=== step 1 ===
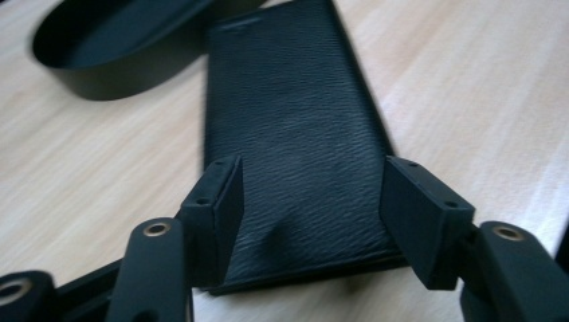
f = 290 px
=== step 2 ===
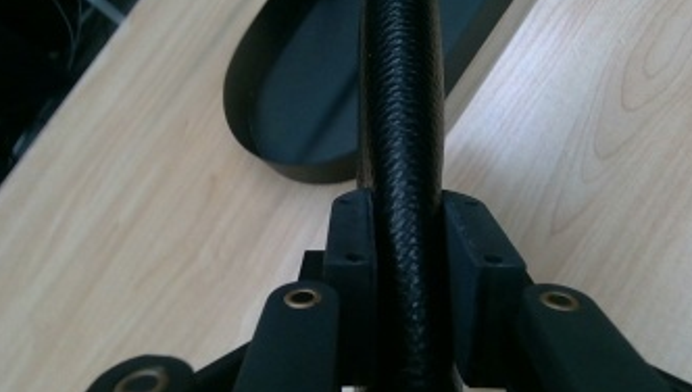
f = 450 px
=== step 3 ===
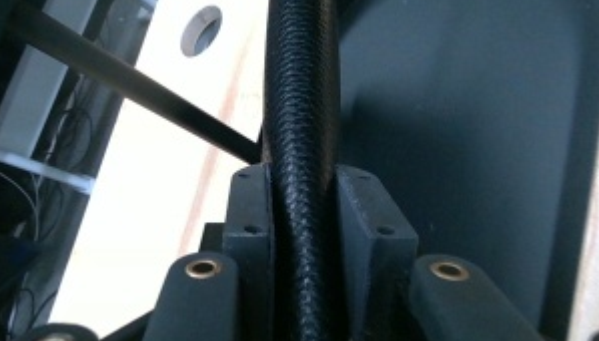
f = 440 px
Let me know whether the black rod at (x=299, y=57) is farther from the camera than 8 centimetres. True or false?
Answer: True
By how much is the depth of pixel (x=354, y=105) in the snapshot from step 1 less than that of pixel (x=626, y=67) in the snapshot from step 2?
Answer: 8.5 centimetres
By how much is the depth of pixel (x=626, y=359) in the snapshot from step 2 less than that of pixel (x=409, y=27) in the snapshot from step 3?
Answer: 19.5 centimetres
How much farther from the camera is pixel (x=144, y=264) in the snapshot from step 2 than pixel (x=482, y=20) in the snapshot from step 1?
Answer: 14.6 centimetres
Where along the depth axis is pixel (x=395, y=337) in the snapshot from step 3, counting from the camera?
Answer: 8.2 centimetres
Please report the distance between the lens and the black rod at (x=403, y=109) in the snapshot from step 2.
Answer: 12.0 centimetres
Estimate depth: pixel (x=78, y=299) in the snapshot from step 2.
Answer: 34.5 centimetres
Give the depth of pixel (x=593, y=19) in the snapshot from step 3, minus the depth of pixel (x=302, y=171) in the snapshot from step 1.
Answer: 6.6 centimetres
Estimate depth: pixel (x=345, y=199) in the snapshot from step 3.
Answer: 9.7 centimetres
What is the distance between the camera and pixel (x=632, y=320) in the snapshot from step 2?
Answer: 19.5 centimetres
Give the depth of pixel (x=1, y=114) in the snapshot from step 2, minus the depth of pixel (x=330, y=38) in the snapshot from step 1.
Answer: 136.2 centimetres
